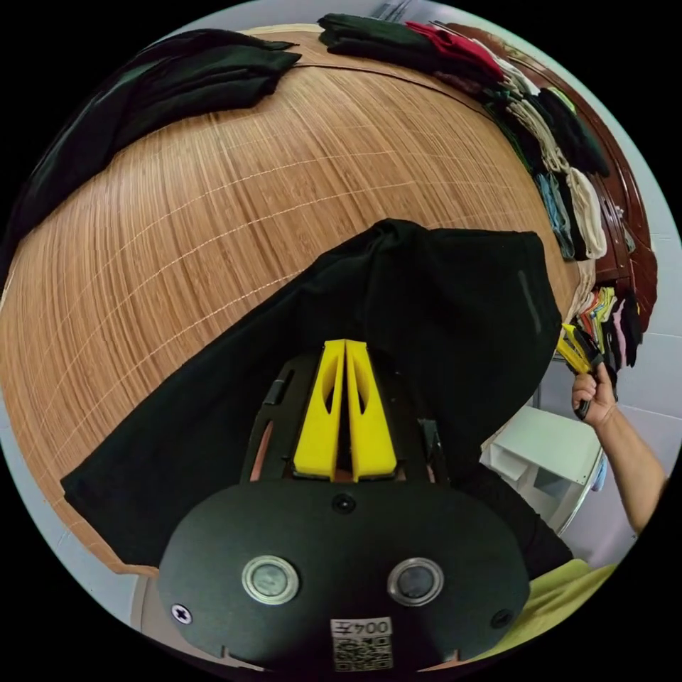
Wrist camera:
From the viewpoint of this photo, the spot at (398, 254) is 0.17 meters away.
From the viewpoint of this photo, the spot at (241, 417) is 0.15 meters away.
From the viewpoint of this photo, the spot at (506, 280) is 0.22 meters away.
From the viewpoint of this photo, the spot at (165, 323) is 0.13 meters away.
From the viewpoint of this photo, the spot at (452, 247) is 0.19 meters away.
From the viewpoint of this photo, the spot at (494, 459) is 0.99 meters away.
